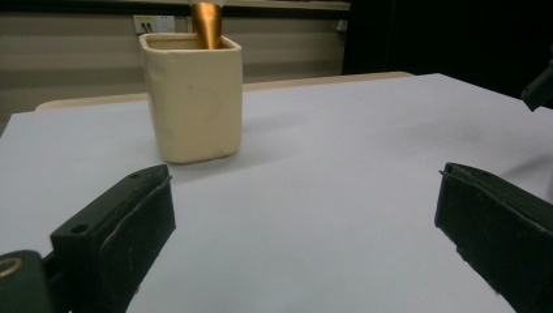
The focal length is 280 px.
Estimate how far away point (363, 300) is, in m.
0.172
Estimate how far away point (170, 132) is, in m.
0.254
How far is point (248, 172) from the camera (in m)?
0.278
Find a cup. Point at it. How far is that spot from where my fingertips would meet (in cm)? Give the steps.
Where the fingertips would meet: at (300, 175), depth: about 11.4 cm
Cup: at (192, 103), depth: about 24.6 cm
Ahead = object depth - fingertip depth = 24.6 - 11.4 = 13.2 cm
Right of the fingertips: about -8.3 cm
Down from the fingertips: about -5.3 cm
Distance = sqrt(ahead^2 + right^2 + down^2) = sqrt(13.2^2 + (-8.3)^2 + (-5.3)^2) = 16.5 cm
